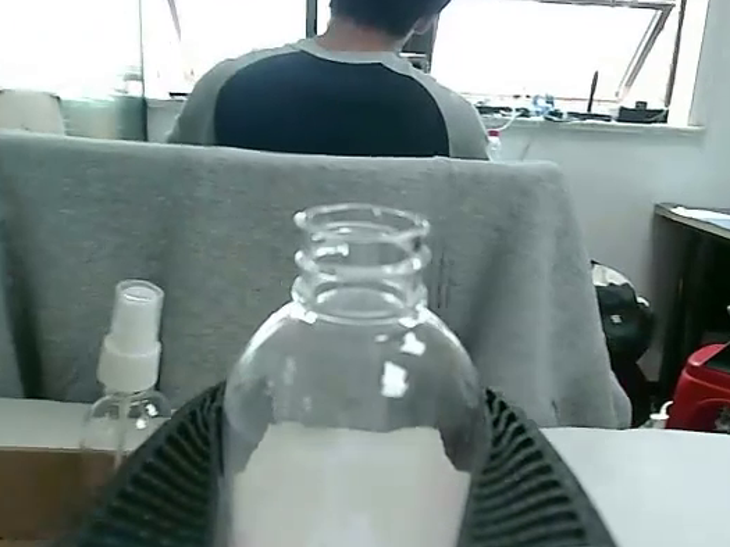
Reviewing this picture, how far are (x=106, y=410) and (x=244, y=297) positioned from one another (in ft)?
0.759

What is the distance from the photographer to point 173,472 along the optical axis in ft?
0.319

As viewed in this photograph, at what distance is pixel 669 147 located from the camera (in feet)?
8.398

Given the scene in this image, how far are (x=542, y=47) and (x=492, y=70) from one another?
0.710 ft

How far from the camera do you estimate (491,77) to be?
2693 mm

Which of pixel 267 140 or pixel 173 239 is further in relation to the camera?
pixel 267 140

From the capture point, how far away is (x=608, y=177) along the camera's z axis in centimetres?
260.8

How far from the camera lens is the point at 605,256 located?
2627mm

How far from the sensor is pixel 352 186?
47.6 centimetres

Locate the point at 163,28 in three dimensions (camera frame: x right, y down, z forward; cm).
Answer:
(-84.4, -102.7, 265.3)

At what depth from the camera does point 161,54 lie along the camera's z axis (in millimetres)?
2686

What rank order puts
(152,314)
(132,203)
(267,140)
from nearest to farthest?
(152,314) < (132,203) < (267,140)

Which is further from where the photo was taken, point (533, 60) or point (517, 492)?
point (533, 60)

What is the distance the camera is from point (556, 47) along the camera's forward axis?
2.634 metres

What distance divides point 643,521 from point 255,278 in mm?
330

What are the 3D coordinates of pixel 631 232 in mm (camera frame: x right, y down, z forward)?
(1107, -170, 2617)

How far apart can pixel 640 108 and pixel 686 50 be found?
10.42 inches

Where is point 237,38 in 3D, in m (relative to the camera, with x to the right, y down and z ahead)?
(-0.537, -0.990, 2.660)

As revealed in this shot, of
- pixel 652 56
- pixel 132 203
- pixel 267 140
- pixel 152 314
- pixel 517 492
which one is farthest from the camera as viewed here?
pixel 652 56

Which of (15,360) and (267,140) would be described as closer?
(15,360)

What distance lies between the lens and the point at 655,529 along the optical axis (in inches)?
16.77

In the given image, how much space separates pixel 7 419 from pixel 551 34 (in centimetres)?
262.6

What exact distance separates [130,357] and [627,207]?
2658 mm
